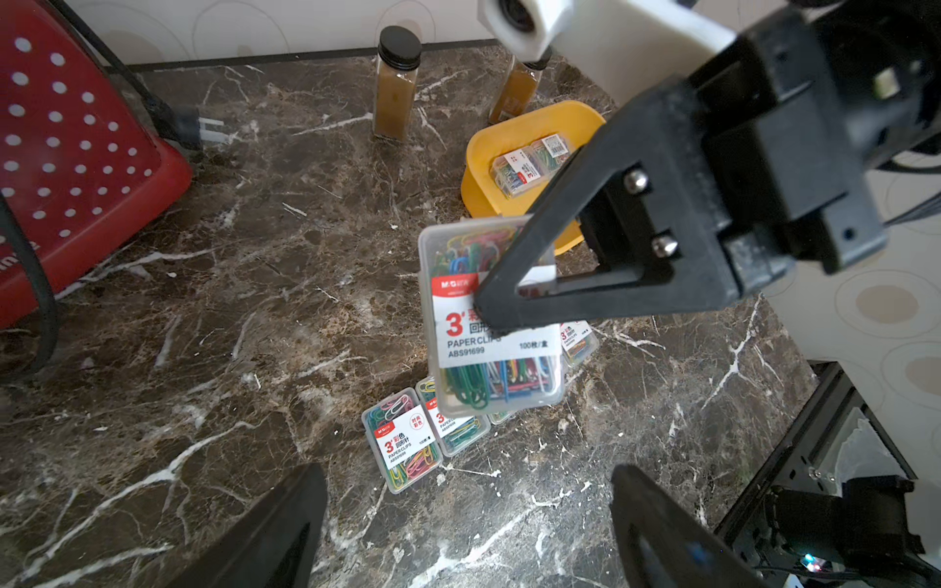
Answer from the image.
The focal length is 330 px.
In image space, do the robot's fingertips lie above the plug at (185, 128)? No.
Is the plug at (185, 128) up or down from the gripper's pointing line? Move the gripper up.
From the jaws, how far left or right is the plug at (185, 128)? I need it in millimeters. 256 mm left, approximately.
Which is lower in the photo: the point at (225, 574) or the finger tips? In the photo, the point at (225, 574) appears lower than the finger tips.
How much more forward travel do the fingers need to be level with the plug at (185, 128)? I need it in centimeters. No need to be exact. Roughly 27 cm ahead of the tips.
